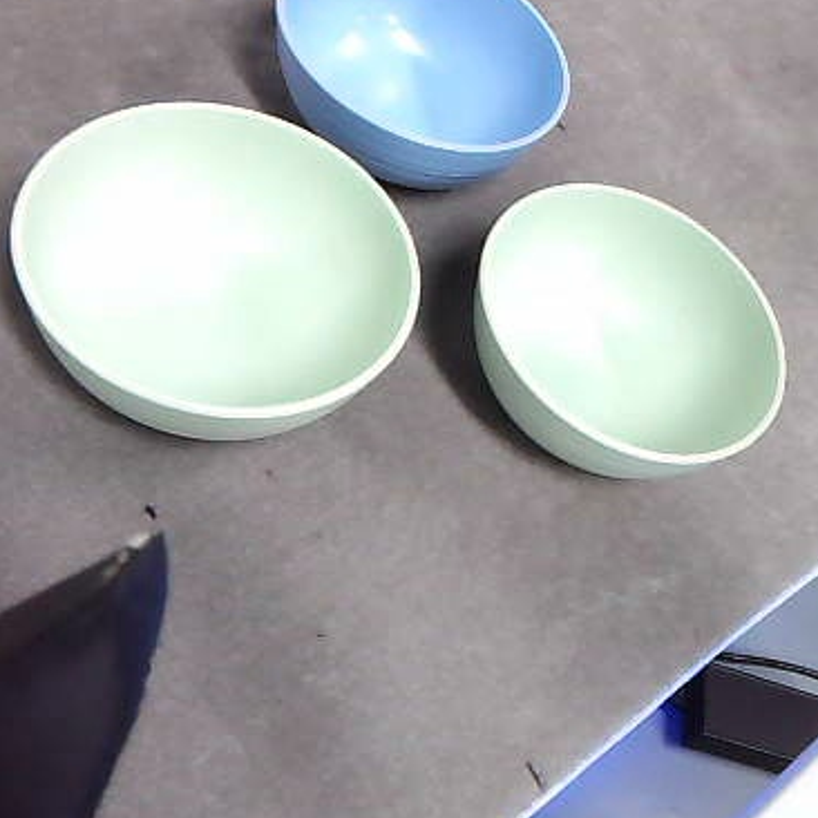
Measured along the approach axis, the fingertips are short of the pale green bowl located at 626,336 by 341mm.
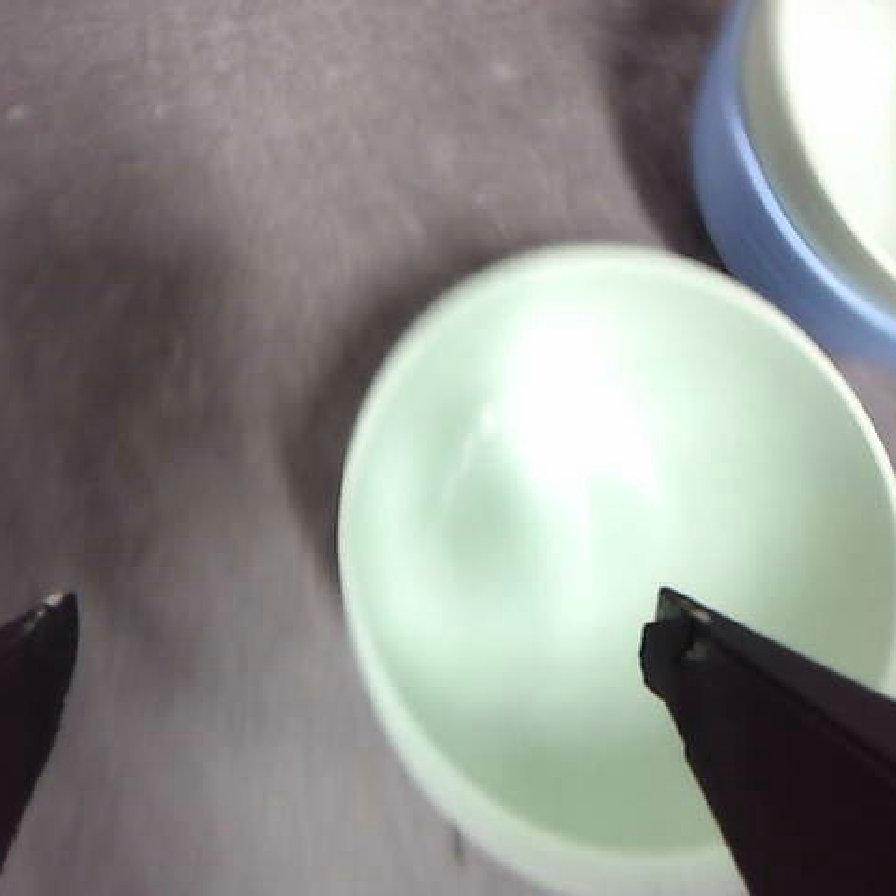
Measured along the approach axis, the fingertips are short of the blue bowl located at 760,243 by 130mm.
